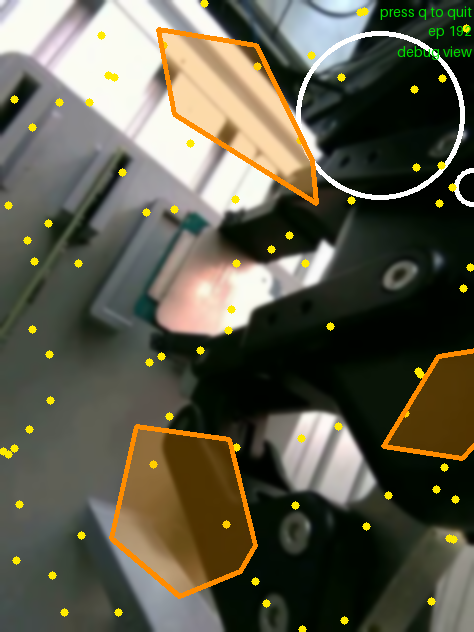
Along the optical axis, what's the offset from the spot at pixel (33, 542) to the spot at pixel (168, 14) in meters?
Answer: 0.029
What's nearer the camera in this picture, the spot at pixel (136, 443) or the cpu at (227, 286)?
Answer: cpu at (227, 286)
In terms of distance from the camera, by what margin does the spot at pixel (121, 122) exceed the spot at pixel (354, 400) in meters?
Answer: 0.104
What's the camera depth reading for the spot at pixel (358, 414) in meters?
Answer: 0.067
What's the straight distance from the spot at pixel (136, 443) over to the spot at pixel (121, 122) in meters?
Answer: 0.143
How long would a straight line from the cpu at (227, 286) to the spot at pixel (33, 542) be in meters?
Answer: 0.128
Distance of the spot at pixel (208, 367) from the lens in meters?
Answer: 0.105
